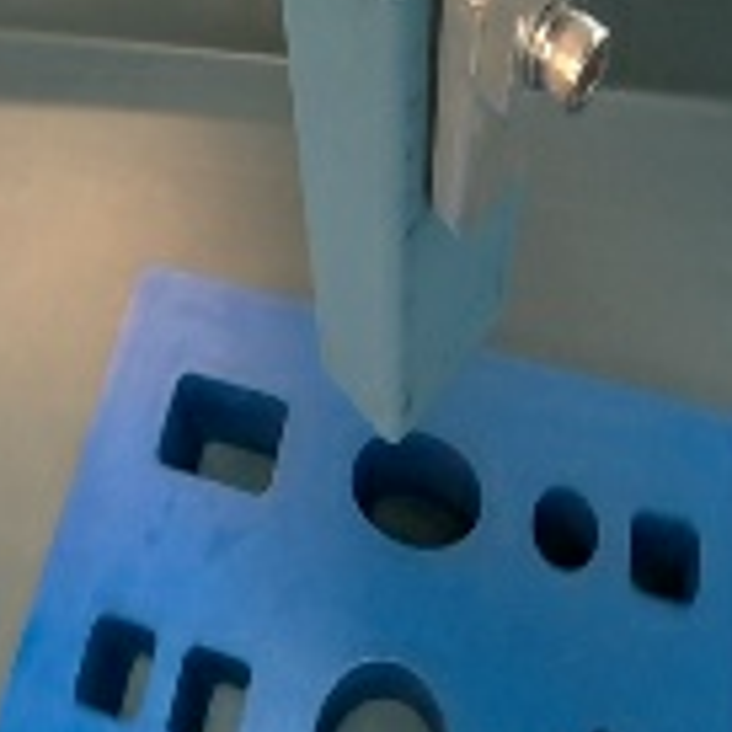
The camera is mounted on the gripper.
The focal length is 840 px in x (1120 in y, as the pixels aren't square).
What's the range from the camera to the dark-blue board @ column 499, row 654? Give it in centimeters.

Measured from the camera, the dark-blue board @ column 499, row 654 is 27.2 centimetres away.

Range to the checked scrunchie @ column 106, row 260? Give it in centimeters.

The camera can't see the checked scrunchie from here.

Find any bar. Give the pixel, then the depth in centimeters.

column 387, row 195, 14.1 centimetres

